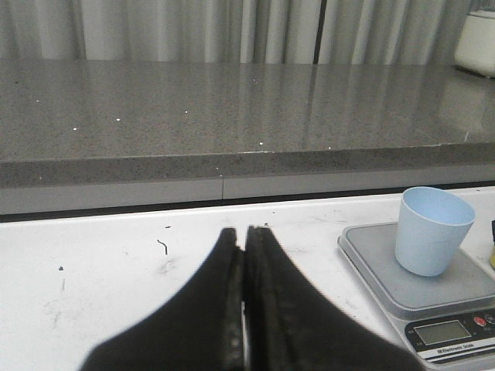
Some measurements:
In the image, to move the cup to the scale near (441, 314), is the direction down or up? down
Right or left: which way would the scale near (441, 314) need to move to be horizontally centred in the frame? left
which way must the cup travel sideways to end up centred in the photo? left
